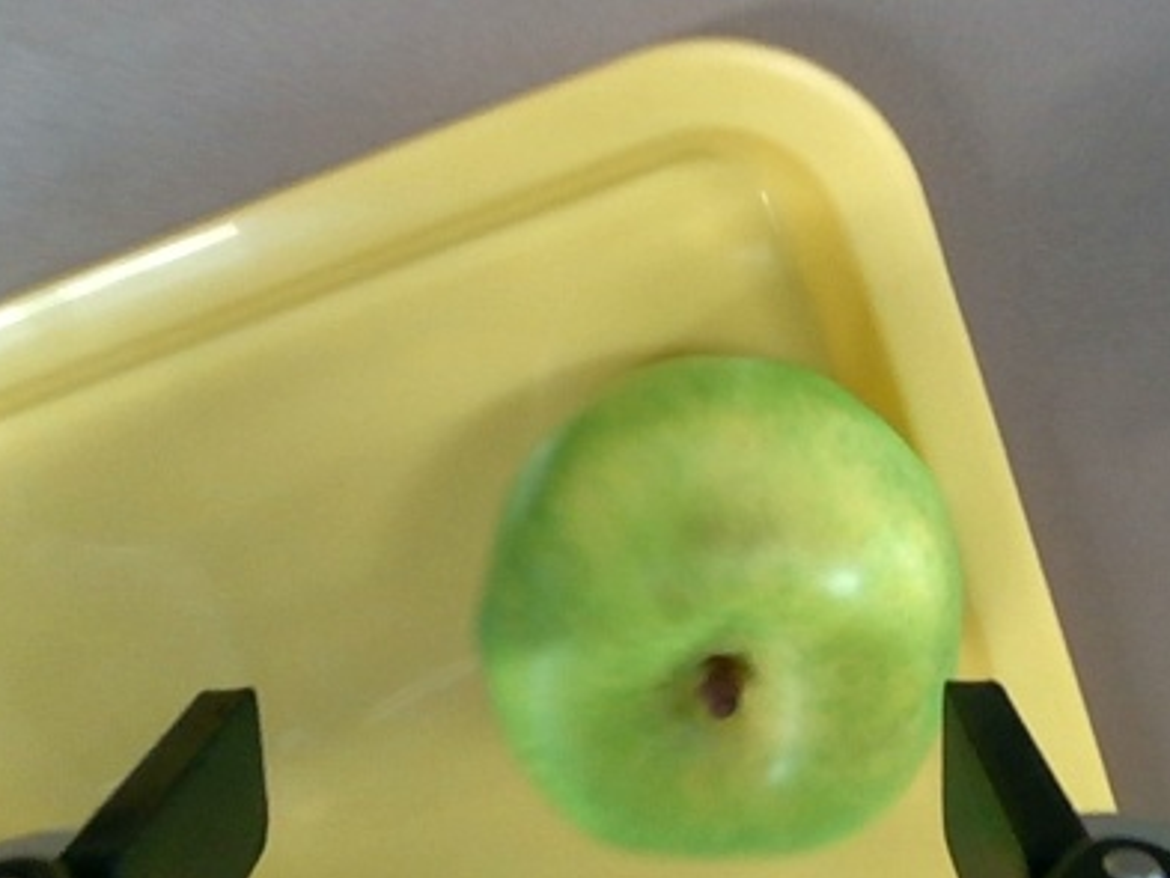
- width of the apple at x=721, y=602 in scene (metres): 0.08
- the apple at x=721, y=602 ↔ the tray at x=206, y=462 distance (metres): 0.11
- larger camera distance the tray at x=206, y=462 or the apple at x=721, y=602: tray
